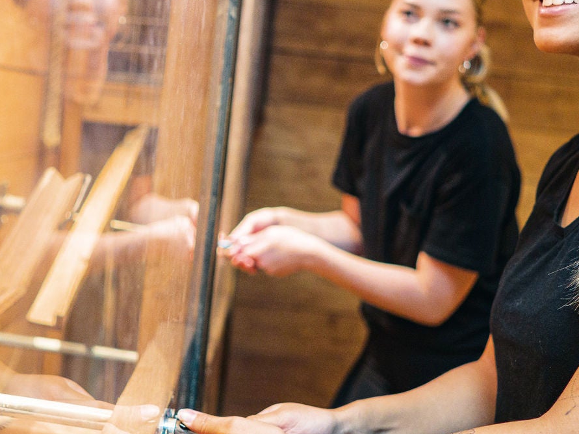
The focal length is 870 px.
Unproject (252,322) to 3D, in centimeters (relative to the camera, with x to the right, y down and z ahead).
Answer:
(-12, 34, 281)

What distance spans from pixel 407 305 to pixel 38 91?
602 mm

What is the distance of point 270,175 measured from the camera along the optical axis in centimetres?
275

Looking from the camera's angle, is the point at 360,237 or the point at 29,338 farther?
the point at 360,237

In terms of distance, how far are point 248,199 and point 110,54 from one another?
2011 millimetres

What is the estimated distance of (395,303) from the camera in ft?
4.17

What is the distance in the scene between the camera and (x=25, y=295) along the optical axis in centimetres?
85

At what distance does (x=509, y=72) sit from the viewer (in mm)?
2736

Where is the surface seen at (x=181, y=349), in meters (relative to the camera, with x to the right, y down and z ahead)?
(-0.11, 0.13, 0.86)

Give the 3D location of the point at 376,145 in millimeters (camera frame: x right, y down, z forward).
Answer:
(151, -125, 1520)

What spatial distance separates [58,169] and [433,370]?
0.74 m

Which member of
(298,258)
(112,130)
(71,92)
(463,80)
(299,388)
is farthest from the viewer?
(299,388)

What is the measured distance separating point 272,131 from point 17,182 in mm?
1549

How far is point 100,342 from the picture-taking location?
774 mm

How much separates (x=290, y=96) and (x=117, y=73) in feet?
6.72

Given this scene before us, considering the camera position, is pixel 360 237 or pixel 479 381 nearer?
pixel 479 381

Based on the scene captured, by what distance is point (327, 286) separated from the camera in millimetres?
2777

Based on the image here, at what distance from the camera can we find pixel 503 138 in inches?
54.6

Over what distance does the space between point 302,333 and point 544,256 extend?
6.67ft

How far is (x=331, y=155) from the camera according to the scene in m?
2.75

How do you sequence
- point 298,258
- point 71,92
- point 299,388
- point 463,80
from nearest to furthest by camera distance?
point 71,92 < point 298,258 < point 463,80 < point 299,388

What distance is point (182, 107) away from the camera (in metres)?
0.72
